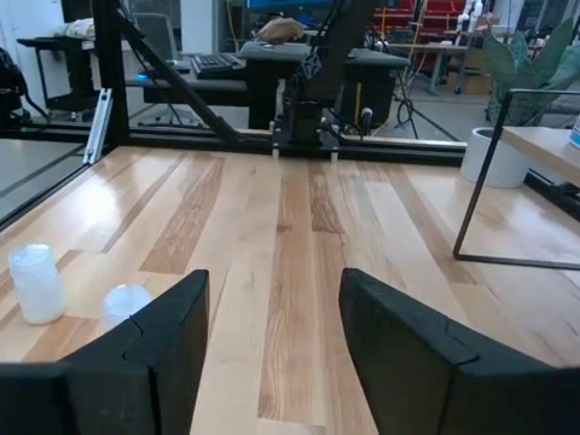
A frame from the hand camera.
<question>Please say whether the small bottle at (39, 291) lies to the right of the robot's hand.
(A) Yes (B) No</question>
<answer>(B)</answer>
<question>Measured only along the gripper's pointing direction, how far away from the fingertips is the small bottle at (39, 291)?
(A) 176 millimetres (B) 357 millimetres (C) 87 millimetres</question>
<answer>(A)</answer>
